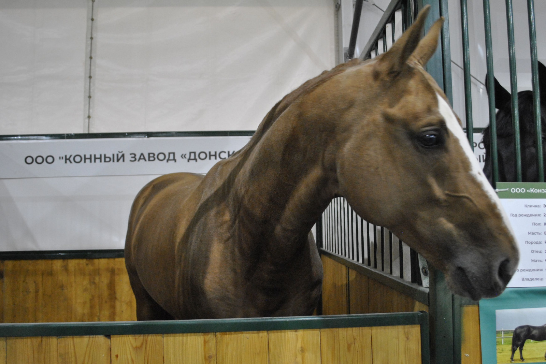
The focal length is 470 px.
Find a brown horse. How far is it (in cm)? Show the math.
Location: (297, 182)
Opposite edges: (128, 267), (466, 144)
Apparent size = √((466 − 128)² + (267 − 144)²) = 360 px
Actual size ≈ 115.0 cm
Depth = focal length × actual size ÷ apparent size = 470 × 115.0 ÷ 360 = 150.1 cm
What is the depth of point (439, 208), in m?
1.256
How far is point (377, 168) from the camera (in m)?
1.317
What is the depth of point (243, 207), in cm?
168.0
